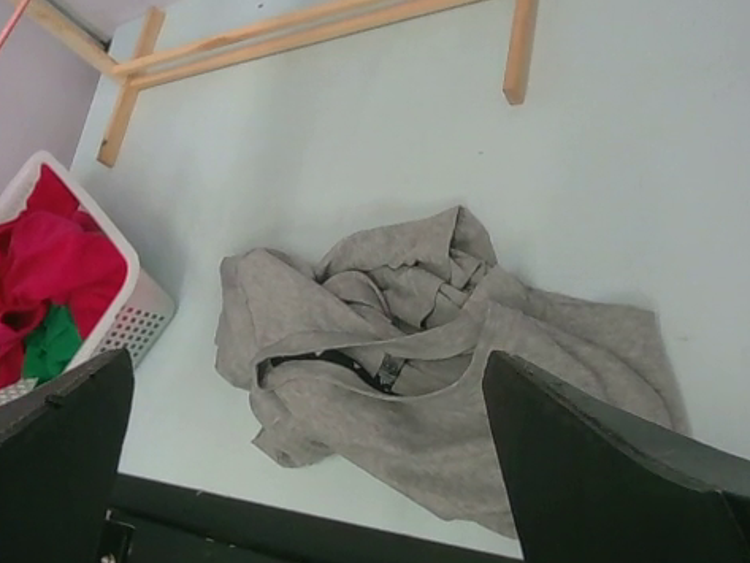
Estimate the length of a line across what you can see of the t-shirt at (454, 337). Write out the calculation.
True span: about 22.4 cm
Edge pixels: (403, 494), (488, 237)
Span in pixels = sqrt((488 - 403)^2 + (494 - 237)^2) = 271 px
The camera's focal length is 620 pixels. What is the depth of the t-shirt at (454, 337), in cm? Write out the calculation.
Distance from the camera = focal length * true span / span in pixels = 620 * 22.4 / 271 = 51.2 cm
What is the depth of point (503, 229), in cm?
52.7
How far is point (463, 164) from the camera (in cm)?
57.0
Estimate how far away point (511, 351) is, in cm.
44.7
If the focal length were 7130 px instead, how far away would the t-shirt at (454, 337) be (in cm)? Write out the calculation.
Distance from the camera = focal length * true span / span in pixels = 7130 * 22.4 / 271 = 589.3 cm
